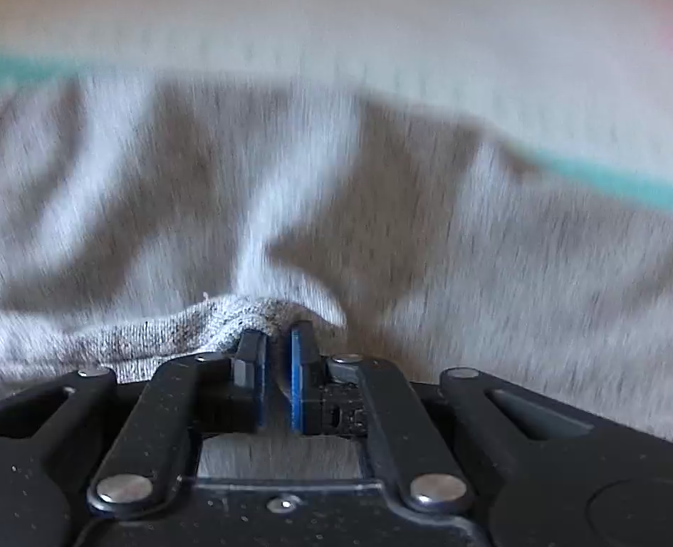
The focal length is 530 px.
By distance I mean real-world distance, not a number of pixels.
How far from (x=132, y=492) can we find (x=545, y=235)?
234 millimetres

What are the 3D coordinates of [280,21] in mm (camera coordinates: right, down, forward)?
(-37, -174, 339)

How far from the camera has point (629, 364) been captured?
226 mm

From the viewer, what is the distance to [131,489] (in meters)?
0.06

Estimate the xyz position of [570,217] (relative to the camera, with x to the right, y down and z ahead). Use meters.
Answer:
(0.122, -0.026, 0.258)

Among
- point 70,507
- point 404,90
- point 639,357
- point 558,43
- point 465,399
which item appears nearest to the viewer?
point 70,507

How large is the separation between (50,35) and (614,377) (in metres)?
0.39

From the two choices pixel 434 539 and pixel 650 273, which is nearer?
pixel 434 539

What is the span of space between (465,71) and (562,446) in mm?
321

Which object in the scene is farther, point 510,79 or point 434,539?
point 510,79

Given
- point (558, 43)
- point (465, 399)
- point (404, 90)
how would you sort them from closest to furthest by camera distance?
point (465, 399), point (404, 90), point (558, 43)

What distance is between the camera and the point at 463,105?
321 mm

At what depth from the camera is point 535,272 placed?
243 mm

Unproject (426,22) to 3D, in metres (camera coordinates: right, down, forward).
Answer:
(0.071, -0.188, 0.368)

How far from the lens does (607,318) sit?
23.7 centimetres

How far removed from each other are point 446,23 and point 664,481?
0.38 meters

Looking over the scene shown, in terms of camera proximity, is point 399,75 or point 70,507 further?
point 399,75

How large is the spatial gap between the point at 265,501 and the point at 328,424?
40 mm

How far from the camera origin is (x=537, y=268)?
0.24 metres

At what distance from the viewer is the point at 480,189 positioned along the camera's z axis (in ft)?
0.82

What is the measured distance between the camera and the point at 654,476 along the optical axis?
0.06m

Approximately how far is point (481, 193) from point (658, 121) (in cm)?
22.4

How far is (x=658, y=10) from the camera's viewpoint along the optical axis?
0.48 meters
